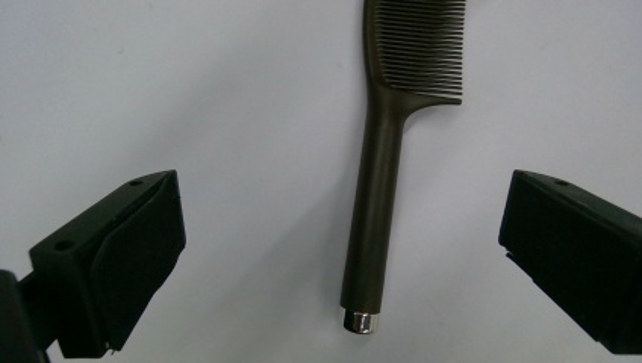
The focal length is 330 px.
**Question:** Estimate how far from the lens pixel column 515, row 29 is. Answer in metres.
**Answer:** 0.178 metres

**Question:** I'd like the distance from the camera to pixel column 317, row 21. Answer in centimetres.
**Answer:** 17.5 centimetres

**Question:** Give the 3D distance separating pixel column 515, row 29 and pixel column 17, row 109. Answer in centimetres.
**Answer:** 26.5 centimetres

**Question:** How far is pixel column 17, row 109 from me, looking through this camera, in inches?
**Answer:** 6.5 inches

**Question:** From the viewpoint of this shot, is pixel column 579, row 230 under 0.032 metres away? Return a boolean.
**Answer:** False

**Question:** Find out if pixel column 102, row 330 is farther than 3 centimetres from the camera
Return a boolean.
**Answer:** True

